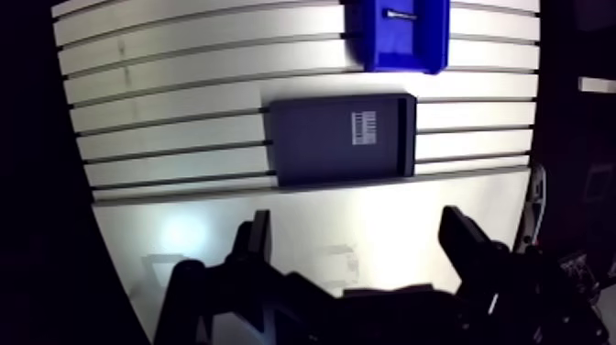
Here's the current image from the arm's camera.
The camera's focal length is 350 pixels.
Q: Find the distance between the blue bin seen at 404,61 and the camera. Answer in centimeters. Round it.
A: About 46 cm
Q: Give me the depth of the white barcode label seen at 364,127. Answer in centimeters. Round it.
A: About 51 cm
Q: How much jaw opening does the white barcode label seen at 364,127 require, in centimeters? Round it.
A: About 4 cm
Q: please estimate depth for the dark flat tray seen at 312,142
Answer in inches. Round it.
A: About 20 in
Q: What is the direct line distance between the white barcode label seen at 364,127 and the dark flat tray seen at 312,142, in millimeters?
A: About 81 mm
